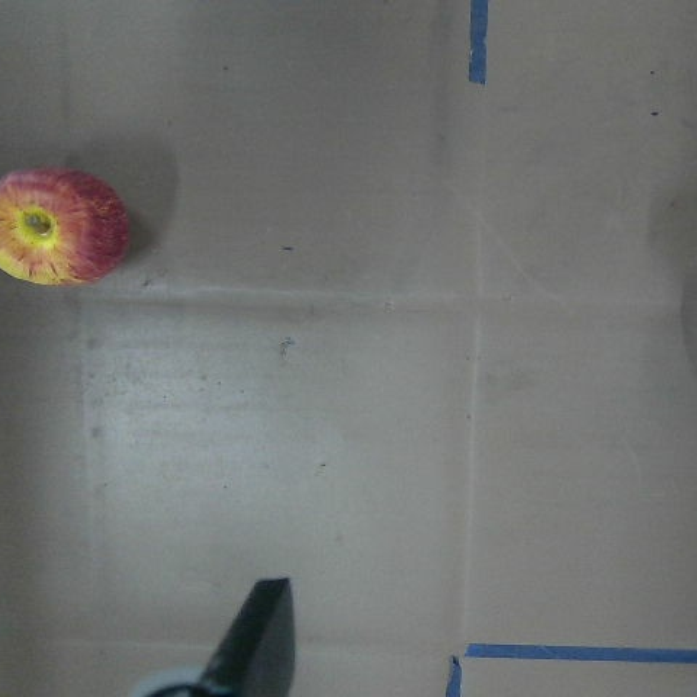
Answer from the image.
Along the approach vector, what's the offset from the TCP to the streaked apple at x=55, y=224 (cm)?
21.3
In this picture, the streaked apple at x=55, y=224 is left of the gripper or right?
left
